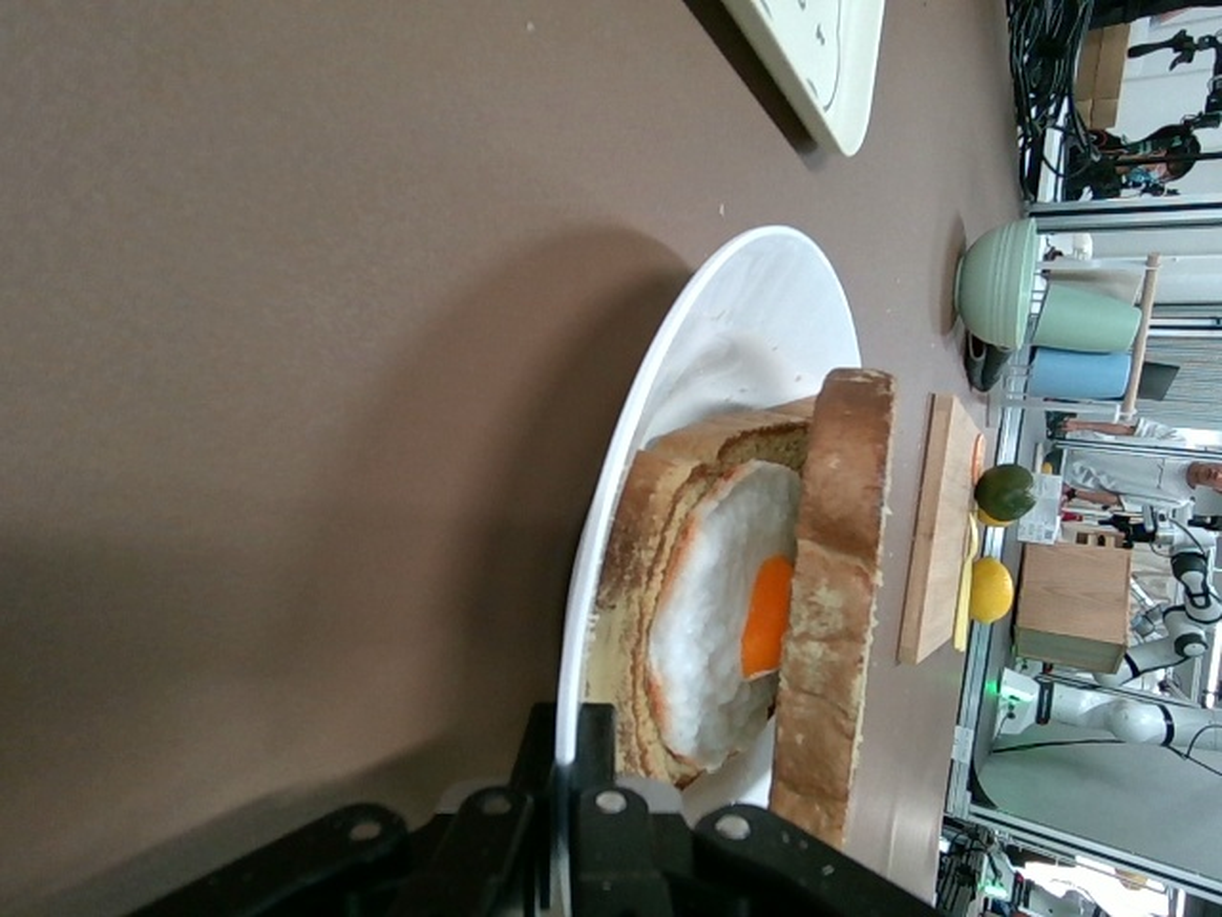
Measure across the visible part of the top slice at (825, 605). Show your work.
Actual size: about 1.8 cm
Edges: (793, 602), (875, 611)
Apparent size = sqrt((875 - 793)^2 + (611 - 602)^2) = 82 px
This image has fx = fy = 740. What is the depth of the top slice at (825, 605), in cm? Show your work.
Depth = focal length * actual size / apparent size = 740 * 1.8 / 82 = 16.2 cm
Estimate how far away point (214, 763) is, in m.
0.11
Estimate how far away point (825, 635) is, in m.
0.16
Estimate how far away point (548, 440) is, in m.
0.18
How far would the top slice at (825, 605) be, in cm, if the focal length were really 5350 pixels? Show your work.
Depth = focal length * actual size / apparent size = 5350 * 1.8 / 82 = 117.4 cm
